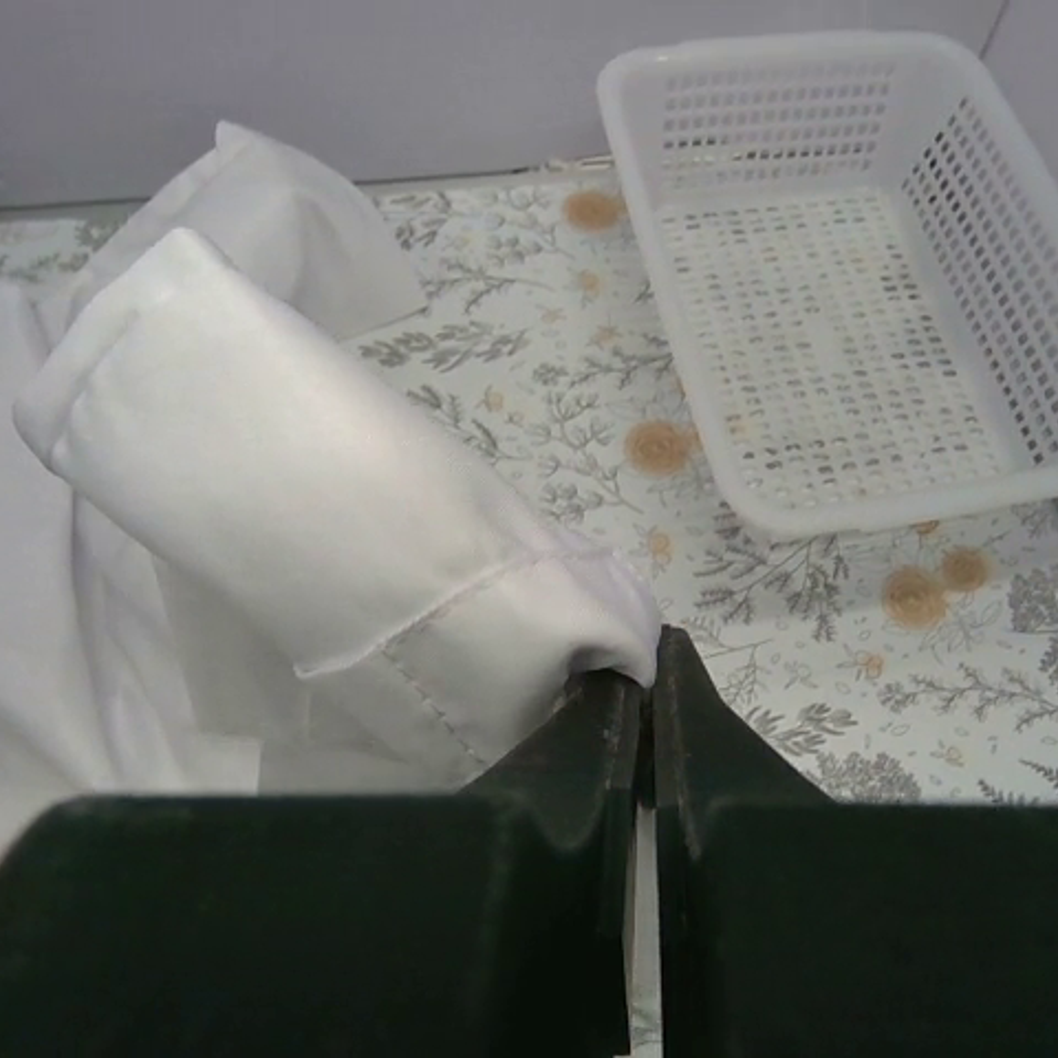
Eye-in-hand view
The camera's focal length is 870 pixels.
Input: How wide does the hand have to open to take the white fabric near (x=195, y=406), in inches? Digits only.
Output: 1.4
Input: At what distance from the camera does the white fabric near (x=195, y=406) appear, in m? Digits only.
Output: 0.112
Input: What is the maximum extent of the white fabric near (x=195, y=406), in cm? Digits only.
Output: 7.9
